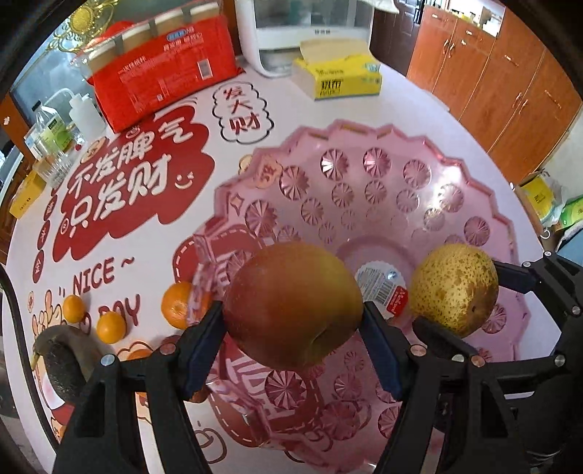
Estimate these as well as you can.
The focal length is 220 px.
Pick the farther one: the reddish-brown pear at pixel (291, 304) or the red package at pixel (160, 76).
the red package
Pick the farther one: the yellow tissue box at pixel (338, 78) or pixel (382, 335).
the yellow tissue box at pixel (338, 78)
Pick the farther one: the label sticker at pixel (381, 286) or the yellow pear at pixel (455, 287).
the label sticker
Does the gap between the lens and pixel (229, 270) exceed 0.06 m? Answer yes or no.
yes
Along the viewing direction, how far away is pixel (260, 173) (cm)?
16.0 cm
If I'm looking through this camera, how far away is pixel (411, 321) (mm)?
168 mm
